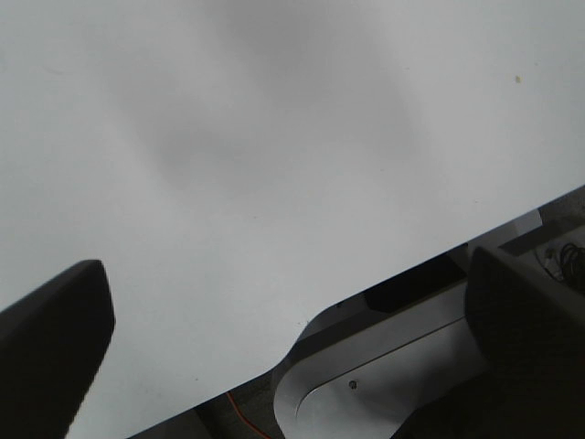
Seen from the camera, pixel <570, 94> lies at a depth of 0.299 meters.
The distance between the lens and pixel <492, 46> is 0.285 meters.
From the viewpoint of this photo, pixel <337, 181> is 0.291 meters away.
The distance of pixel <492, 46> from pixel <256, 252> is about 0.198 meters.
